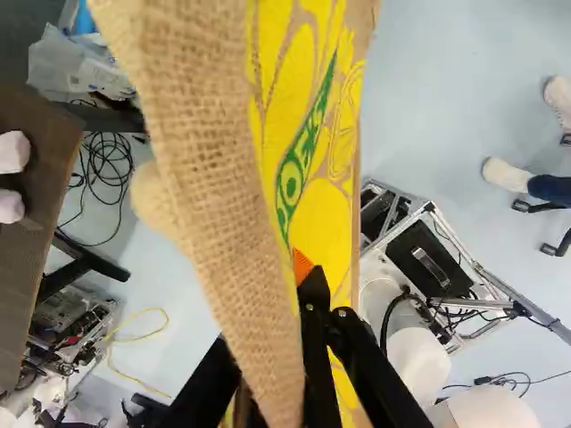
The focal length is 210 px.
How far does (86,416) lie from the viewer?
5.699ft

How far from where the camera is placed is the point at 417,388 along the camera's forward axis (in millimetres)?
380

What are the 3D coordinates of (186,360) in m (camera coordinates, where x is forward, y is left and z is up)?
(1.457, 0.738, -0.955)

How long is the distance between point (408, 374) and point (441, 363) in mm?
72

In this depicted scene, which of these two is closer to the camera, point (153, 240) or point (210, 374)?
point (210, 374)

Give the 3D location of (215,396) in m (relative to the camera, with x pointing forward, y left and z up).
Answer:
(0.090, 0.033, -0.074)

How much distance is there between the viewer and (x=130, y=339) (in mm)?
1386

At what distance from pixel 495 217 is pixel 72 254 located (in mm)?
2209

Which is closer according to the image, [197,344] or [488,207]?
[488,207]

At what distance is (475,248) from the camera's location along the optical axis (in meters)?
1.119

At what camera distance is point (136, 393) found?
160.1 centimetres

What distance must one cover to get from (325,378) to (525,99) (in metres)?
1.377

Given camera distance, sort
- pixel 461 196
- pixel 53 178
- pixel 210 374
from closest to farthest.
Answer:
pixel 210 374, pixel 53 178, pixel 461 196

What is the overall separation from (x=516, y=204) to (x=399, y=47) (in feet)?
2.962

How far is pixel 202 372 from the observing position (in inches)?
3.67

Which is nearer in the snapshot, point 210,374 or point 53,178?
point 210,374

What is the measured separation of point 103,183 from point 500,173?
1.845 metres

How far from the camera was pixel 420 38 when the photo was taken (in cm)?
80.8

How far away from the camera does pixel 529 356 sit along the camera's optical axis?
1.395 metres

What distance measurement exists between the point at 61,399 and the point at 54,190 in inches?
50.47

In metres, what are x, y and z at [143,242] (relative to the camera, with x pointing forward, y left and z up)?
(1.138, 0.810, -0.104)

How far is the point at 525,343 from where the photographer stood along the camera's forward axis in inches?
53.13

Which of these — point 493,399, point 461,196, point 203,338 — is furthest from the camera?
point 203,338
